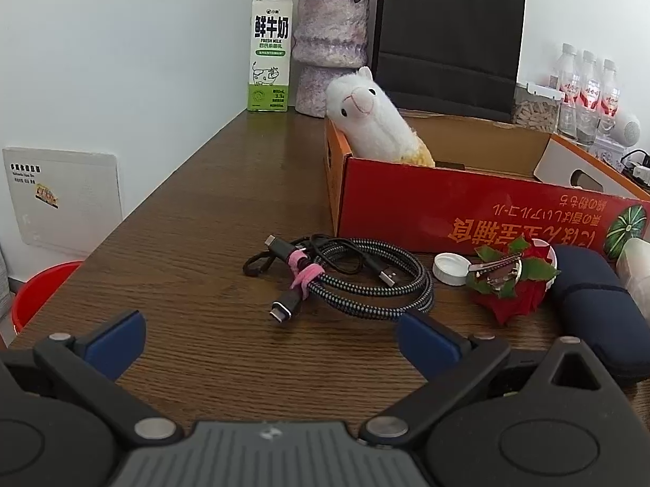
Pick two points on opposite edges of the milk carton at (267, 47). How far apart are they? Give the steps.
Physical size ≈ 6.9 cm
Endpoints: (250, 47), (290, 49)
Size in the image = √((290 − 250)² + (49 − 47)²) = 40 px
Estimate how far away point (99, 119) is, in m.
0.882
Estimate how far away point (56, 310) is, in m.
0.215
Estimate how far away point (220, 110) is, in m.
0.822
